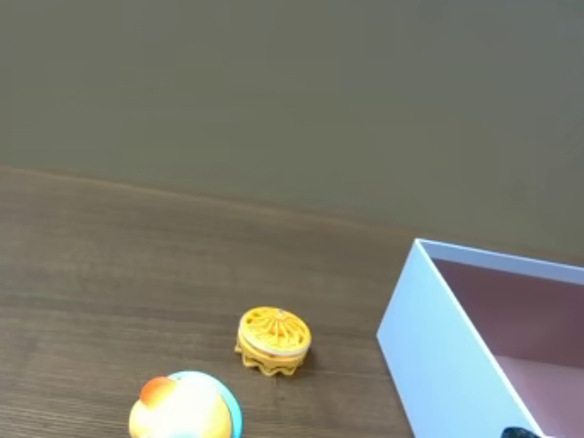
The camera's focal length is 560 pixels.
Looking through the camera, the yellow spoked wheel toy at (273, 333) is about thirty-eight centimetres away.
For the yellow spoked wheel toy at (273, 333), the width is five centimetres.
